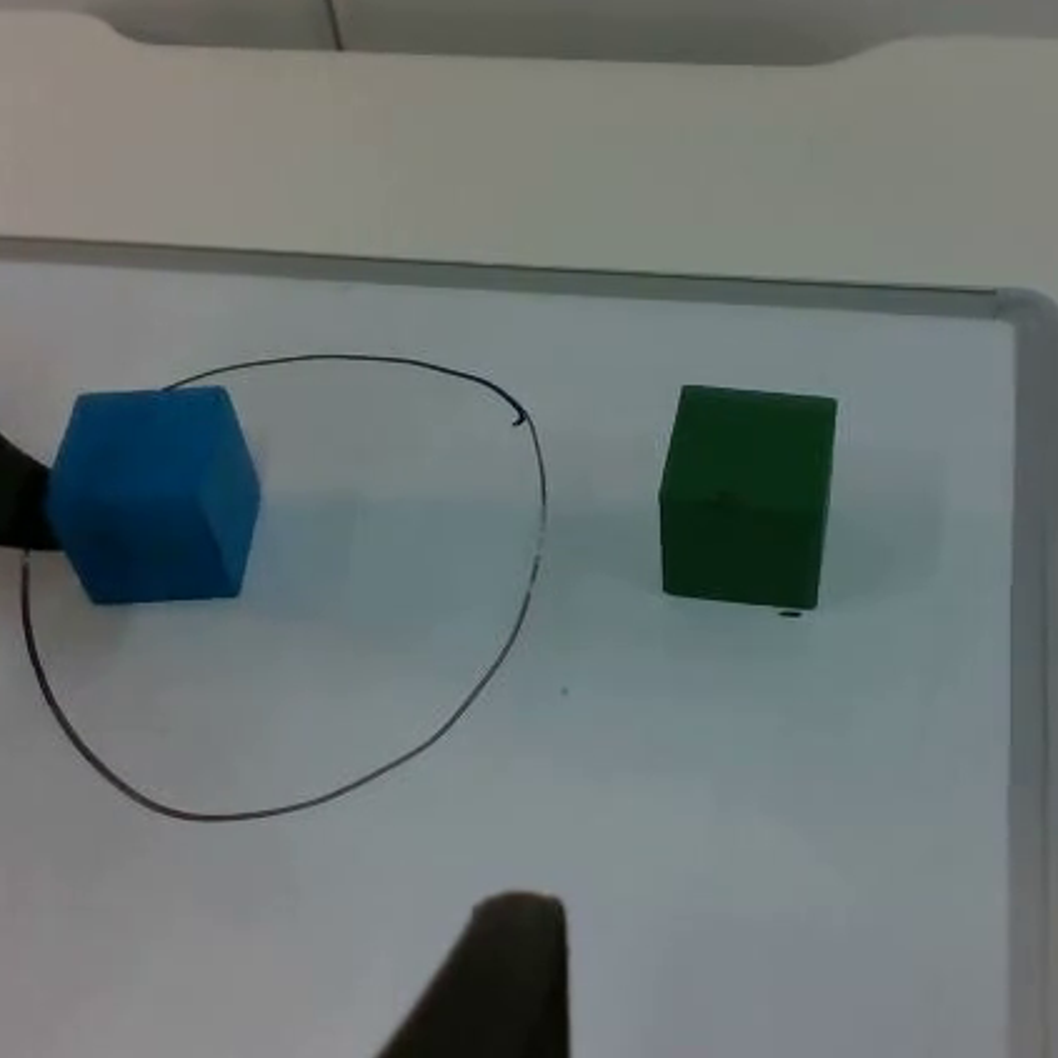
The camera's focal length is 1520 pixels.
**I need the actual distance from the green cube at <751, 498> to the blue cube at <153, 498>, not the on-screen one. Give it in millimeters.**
roughly 182 millimeters

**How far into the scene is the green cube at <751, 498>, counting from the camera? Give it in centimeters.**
roughly 45.0 centimeters

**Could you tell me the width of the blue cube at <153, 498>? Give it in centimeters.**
roughly 7.1 centimeters

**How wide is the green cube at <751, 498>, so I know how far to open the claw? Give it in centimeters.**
roughly 5.0 centimeters

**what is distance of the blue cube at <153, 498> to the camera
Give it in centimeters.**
roughly 46.6 centimeters

